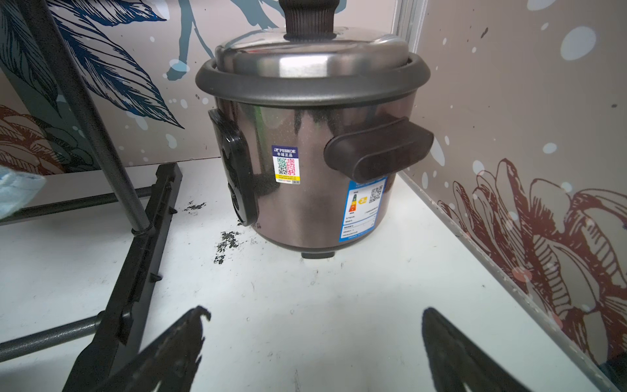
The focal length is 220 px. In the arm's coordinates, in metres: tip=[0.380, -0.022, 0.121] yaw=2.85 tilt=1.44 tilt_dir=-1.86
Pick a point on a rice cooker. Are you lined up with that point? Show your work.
Rice cooker: at (305, 190)
Spot straight below the gripper: below the image
Error right in the image ≈ -0.007 m
Error up in the image ≈ 0.099 m
Image right, in the arm's axes = (cos(yaw), sin(yaw)) = (cos(2.85), sin(2.85)) = (-0.958, 0.287)
Image up, in the arm's axes = (-sin(yaw), cos(yaw)) = (-0.287, -0.958)
Move = error right · image right + error up · image up = -0.007 · (-0.958, 0.287) + 0.099 · (-0.287, -0.958) = (-0.022, -0.097) m
Goal = tip + move = (0.380, -0.022) + (-0.022, -0.097) = (0.358, -0.119) m
Length of the move = √((-0.022)² + (-0.097)²) = 0.099 m
Lined up (within 0.02 m)? 0.099 ≥ 0.02, so no
